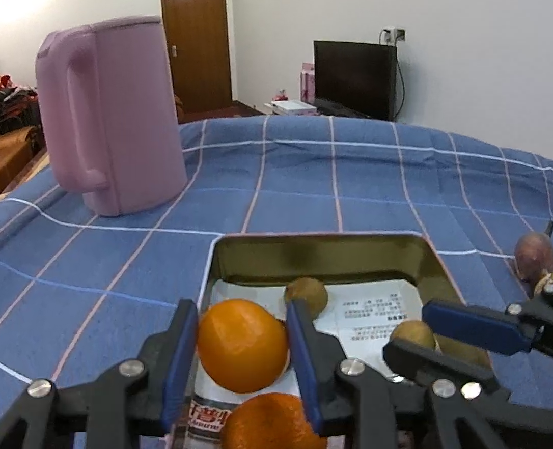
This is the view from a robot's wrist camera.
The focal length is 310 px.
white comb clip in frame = no
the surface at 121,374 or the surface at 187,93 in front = the surface at 121,374
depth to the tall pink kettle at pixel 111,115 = 26.3 cm
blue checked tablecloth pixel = 350,168
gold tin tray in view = yes
